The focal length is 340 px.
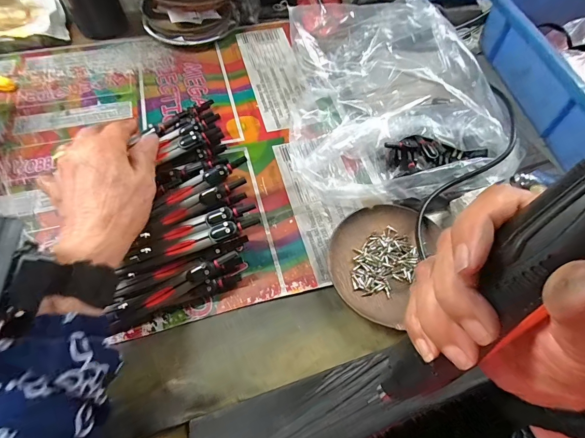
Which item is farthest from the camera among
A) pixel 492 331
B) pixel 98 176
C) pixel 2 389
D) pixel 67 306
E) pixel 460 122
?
pixel 460 122

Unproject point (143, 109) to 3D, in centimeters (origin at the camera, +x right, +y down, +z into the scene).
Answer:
(-17.8, -13.1, 42.2)

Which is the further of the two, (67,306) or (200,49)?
(200,49)

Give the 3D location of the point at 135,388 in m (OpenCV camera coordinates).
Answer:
(-0.114, 0.123, 0.254)

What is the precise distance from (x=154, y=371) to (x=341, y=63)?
1.274 ft

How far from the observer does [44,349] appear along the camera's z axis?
0.194m

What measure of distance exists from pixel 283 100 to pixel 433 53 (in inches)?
7.94

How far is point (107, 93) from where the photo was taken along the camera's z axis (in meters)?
0.435

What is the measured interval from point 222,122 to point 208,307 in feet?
0.727

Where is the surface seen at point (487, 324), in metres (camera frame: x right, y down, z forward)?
(0.081, 0.044, 0.138)

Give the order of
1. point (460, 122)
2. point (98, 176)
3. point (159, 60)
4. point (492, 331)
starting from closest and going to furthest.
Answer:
point (492, 331), point (98, 176), point (460, 122), point (159, 60)

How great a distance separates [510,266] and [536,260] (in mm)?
10

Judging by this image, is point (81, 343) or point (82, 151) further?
point (82, 151)

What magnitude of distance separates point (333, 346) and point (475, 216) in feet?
0.585

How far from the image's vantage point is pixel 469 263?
0.436ft

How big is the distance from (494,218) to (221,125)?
0.335 metres

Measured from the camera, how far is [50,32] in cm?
47.3

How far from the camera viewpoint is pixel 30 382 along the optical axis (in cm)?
19.0

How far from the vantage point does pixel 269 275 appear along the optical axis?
0.306m

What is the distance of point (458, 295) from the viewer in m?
0.142

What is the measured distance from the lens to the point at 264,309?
0.954 feet

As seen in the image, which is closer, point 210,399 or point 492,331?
point 492,331

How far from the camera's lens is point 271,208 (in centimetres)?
34.6
